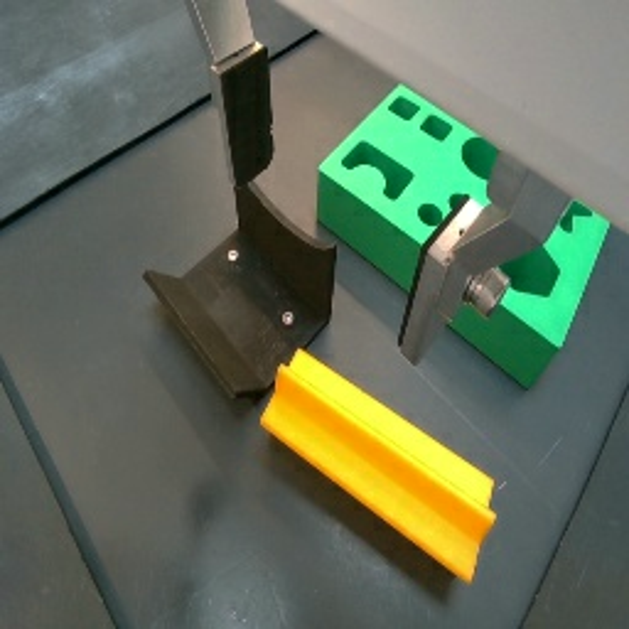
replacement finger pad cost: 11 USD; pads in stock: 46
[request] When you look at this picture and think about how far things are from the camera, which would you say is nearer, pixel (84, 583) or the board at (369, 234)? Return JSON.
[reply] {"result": "pixel (84, 583)"}
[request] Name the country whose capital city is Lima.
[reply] Lima is the capital of Peru.
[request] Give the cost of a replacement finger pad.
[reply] A replacement finger pad costs 11 USD.
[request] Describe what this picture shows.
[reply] A robot gripper's two fingers reach over a dark work surface holding a green block with shaped holes, a black curved holder and a long yellow grooved piece.
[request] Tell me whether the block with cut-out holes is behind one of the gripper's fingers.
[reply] Yes, one of the gripper's fingers partly covers the block with cut-out holes.
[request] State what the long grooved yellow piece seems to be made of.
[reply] It seems to be made of plastic.
